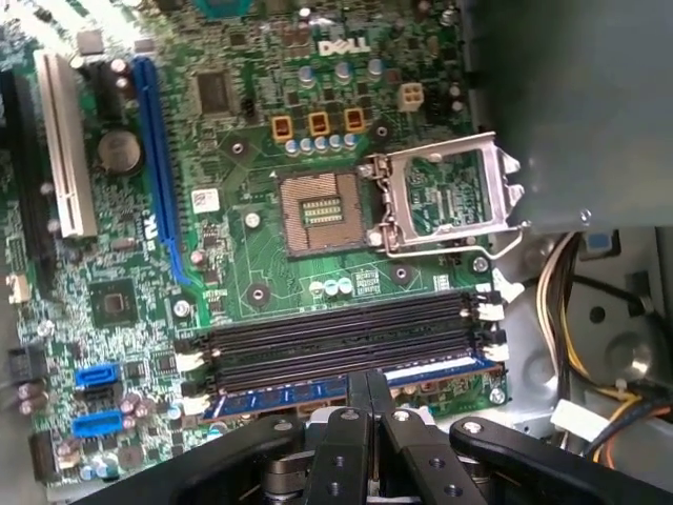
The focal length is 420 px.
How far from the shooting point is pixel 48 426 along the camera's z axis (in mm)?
204

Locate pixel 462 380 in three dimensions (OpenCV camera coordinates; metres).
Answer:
(0.067, 0.066, 0.223)

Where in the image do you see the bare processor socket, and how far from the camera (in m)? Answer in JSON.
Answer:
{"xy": [322, 211], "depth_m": 0.214}

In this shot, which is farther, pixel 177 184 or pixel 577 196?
pixel 177 184

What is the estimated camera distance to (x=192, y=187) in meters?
0.209

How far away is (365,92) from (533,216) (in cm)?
10.4

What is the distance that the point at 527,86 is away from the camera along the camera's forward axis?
18.3cm

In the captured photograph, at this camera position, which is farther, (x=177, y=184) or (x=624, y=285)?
(x=624, y=285)

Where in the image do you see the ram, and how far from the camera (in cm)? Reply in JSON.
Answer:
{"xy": [317, 395], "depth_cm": 19.3}

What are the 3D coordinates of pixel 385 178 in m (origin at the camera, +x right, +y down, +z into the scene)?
(0.024, -0.040, 0.210)

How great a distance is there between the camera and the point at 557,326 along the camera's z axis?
0.227 meters

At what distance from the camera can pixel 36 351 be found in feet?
0.651

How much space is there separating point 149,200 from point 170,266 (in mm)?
35

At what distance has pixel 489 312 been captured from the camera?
204 mm

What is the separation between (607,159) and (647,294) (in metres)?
0.144

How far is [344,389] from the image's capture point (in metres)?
0.196

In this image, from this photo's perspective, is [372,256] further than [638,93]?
Yes

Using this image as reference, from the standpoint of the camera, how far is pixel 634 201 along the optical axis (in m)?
0.133

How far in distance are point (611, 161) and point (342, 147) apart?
120 millimetres

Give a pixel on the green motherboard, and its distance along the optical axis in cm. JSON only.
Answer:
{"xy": [243, 147], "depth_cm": 21.1}
